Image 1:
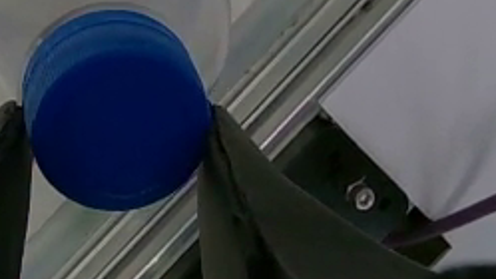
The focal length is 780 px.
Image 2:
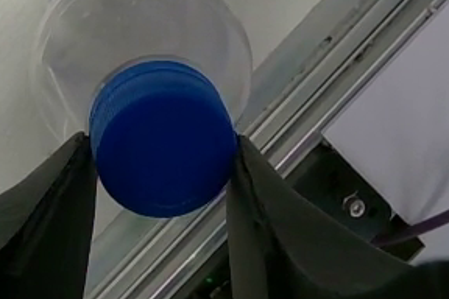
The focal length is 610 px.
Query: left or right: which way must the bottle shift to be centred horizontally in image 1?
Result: right
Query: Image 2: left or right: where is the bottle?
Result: left
